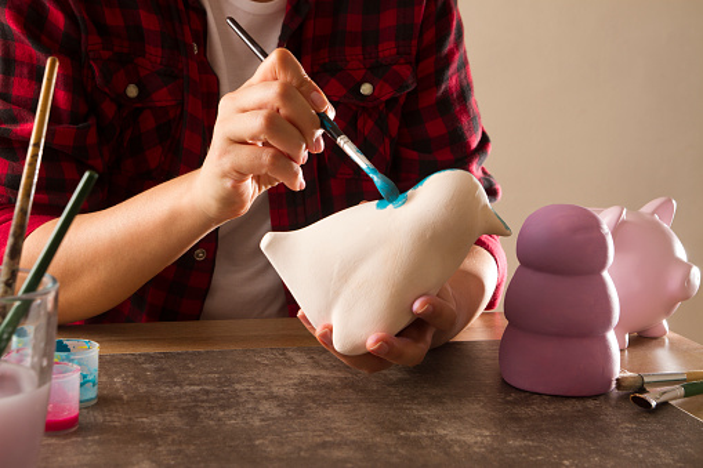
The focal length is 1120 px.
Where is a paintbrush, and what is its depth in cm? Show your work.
Pixel: (332, 129)
Edge pixels: (227, 17), (397, 199)
Span in pixels = √((397 − 227)² + (199 − 17)²) = 249 px
Physical span ≈ 17.4 cm
Depth = focal length × physical span ÷ span in pixels = 1120 × 17.4 ÷ 249 = 78.3 cm
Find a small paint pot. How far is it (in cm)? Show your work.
Pixel: (64, 399)
Edge pixels: (60, 432), (66, 363)
Span in pixels = √((66 − 60)² + (432 − 363)²) = 69 px
Physical span ≈ 4.4 cm
Depth = focal length × physical span ÷ span in pixels = 1120 × 4.4 ÷ 69 = 71.4 cm
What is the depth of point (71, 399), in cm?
70.5
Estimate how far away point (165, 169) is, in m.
1.098
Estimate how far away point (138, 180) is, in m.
1.090
